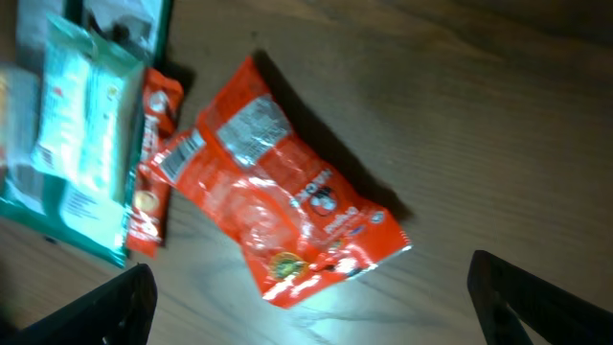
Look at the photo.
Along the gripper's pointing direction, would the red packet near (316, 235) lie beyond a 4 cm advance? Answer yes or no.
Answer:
yes
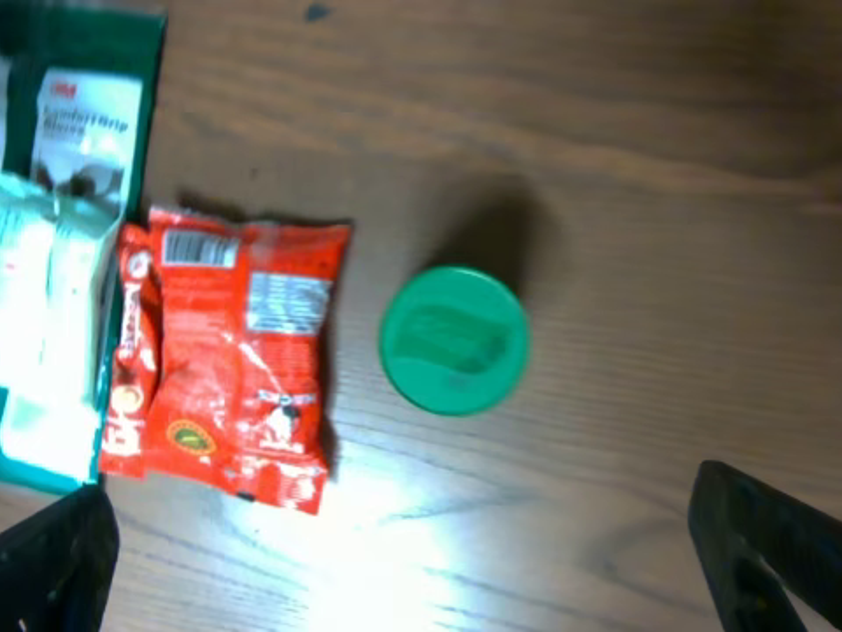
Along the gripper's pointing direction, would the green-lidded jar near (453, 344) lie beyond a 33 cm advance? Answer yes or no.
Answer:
no
